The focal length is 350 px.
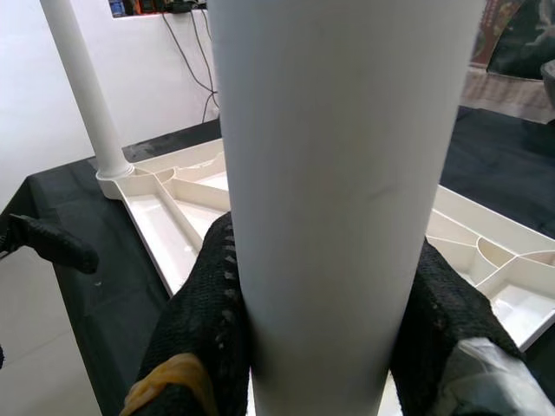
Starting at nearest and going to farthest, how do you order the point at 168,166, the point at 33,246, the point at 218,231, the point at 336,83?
the point at 336,83, the point at 218,231, the point at 33,246, the point at 168,166

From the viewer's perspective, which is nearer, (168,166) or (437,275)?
(437,275)

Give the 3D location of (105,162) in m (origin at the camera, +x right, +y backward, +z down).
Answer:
(-0.217, -0.433, -0.051)

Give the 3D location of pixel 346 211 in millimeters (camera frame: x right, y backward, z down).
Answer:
(10, -53, 1)

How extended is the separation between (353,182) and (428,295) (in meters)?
0.025

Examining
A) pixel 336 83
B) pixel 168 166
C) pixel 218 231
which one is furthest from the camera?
pixel 168 166

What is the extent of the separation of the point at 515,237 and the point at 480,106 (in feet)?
1.974

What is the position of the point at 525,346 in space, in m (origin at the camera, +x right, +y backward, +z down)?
(0.181, -0.260, 0.105)

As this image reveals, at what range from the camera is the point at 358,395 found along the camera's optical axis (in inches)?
2.70

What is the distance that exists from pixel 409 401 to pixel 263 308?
0.032 metres

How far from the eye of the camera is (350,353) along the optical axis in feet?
0.201

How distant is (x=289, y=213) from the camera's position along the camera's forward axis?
53 millimetres

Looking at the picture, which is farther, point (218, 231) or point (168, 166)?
point (168, 166)

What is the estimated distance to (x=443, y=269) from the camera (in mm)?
66

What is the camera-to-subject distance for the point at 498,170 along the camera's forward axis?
1.644ft

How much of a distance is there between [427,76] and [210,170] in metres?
0.463

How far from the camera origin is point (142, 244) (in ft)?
1.231

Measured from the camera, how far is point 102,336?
287 mm

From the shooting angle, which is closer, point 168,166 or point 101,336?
point 101,336

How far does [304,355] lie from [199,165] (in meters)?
0.461

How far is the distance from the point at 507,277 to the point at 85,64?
481mm

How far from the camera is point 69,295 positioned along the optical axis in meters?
0.322

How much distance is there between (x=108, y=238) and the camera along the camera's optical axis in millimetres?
389
